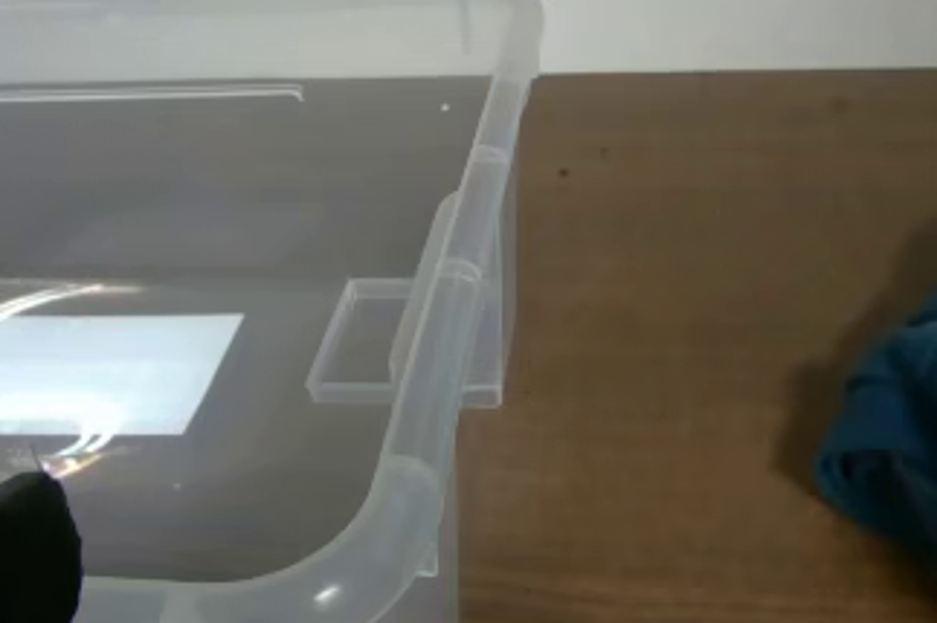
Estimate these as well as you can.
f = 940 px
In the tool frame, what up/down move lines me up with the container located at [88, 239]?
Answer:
12.5 cm down.
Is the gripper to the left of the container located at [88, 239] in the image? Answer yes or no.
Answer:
No.
